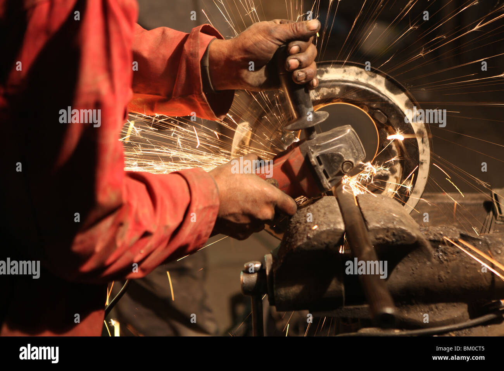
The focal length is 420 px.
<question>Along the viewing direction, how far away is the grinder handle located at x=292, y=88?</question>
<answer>50.6 cm</answer>
